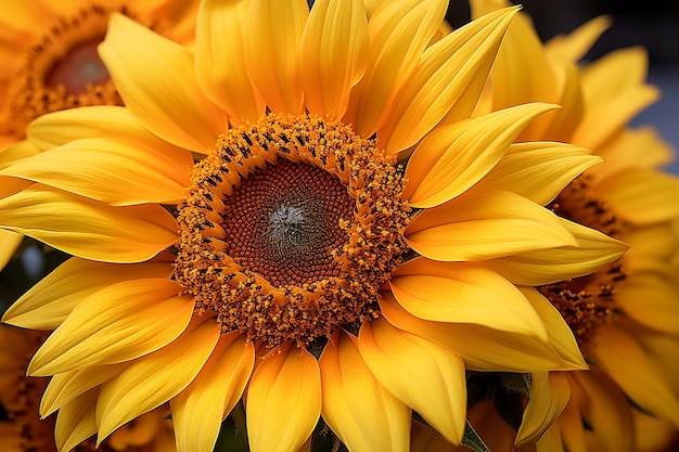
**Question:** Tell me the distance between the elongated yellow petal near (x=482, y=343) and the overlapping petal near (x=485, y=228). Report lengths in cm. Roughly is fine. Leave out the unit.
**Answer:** 3

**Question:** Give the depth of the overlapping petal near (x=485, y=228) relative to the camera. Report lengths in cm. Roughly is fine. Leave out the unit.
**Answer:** 36

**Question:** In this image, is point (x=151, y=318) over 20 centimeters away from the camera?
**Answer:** yes

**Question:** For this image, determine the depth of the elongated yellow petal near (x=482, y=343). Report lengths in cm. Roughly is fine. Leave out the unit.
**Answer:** 34

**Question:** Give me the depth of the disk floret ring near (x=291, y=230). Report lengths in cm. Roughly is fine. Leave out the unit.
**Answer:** 38

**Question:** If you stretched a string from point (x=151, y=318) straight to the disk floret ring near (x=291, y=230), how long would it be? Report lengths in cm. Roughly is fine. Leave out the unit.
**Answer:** 5

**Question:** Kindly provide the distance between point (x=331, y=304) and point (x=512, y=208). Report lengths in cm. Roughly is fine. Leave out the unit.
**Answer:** 6

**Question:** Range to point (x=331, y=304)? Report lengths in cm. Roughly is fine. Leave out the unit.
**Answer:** 37

